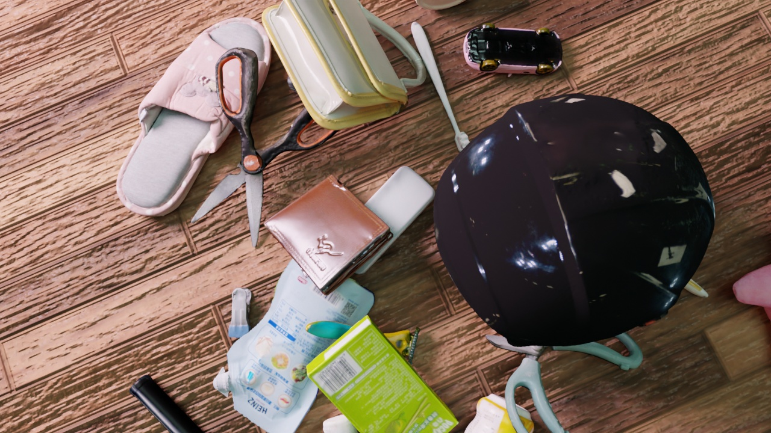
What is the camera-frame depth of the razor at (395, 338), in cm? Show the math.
Opposite edges: (306, 325), (414, 352)
Real size across the view ≈ 12.1 cm
Apparent size = sqrt((414 - 306)^2 + (352 - 325)^2) = 111 px
Focal length ≈ 550 px
Distance = focal length * real size / apparent size = 550 * 12.1 / 111 = 60.0 cm
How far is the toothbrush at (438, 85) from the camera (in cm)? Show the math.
Opposite edges: (414, 21), (464, 147)
Real size across the view ≈ 16.5 cm
Apparent size = sqrt((464 - 414)^2 + (147 - 21)^2) = 136 px
Distance = focal length * real size / apparent size = 550 * 16.5 / 136 = 66.7 cm
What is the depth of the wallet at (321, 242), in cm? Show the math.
Opposite edges: (299, 197), (359, 267)
Real size across the view ≈ 10.3 cm
Apparent size = sqrt((359 - 299)^2 + (267 - 197)^2) = 92 px
Distance = focal length * real size / apparent size = 550 * 10.3 / 92 = 61.6 cm
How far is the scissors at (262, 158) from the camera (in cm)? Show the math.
Opposite edges: (233, 48), (255, 246)
Real size across the view ≈ 22.6 cm
Apparent size = sqrt((255 - 233)^2 + (246 - 48)^2) = 199 px
Distance = focal length * real size / apparent size = 550 * 22.6 / 199 = 62.5 cm
